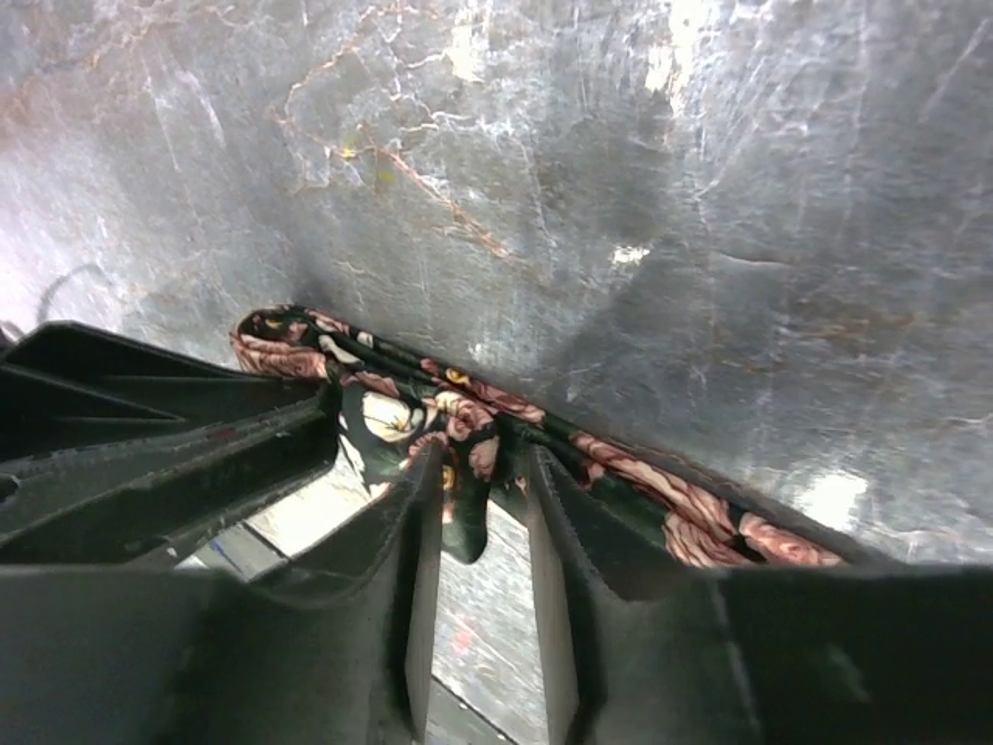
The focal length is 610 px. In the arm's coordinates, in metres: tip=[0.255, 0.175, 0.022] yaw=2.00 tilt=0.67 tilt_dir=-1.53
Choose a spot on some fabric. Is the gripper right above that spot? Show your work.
Fabric: pixel (405, 399)
Going straight down, the gripper lands at: (485, 458)
Offset right in the image ~ -0.027 m
Offset up in the image ~ 0.006 m
Image right, in the arm's axes = (cos(yaw), sin(yaw)) = (cos(2.00), sin(2.00)) = (-0.416, 0.909)
Image up, in the arm's axes = (-sin(yaw), cos(yaw)) = (-0.909, -0.416)
Move = offset right * image right + offset up * image up = -0.027 * (-0.416, 0.909) + 0.006 * (-0.909, -0.416) = (0.006, -0.027) m
Target = tip + move = (0.255, 0.175) + (0.006, -0.027) = (0.261, 0.148) m
Length of the move = sqrt(0.006**2 + (-0.027)**2) = 0.028 m
Lined up (within 0.02 m)? 0.028 >= 0.02, so no
